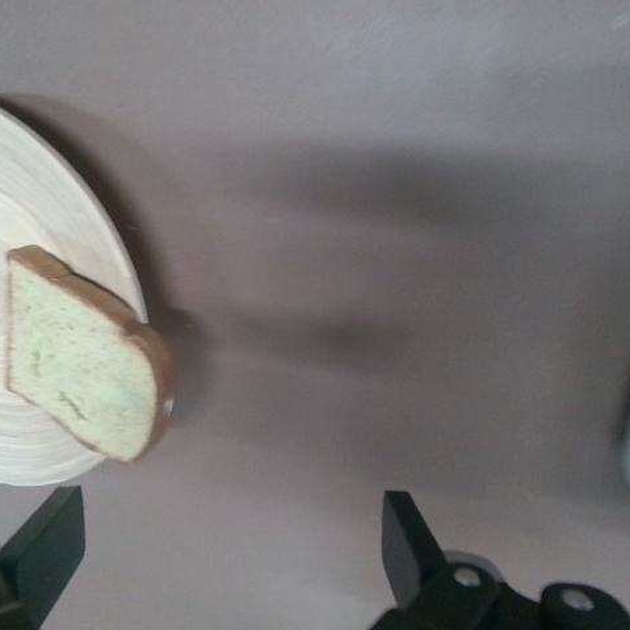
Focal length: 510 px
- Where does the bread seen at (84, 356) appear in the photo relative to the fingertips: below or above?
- Above
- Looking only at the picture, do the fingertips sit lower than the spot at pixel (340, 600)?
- No
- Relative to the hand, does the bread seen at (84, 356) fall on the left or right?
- Left
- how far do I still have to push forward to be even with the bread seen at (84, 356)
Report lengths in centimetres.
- 16.6 centimetres
